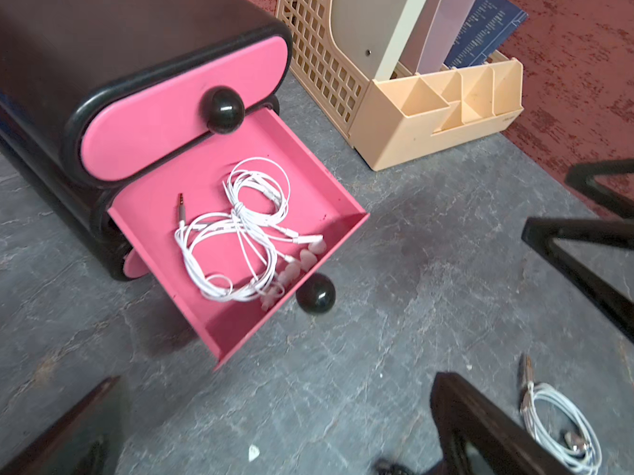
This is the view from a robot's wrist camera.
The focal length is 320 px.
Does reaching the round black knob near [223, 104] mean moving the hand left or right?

left

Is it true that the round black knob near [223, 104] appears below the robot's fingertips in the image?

no

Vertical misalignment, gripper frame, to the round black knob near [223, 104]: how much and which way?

up by 0.051 m

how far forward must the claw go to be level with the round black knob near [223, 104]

about 0.154 m

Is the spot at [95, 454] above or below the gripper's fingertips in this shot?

below

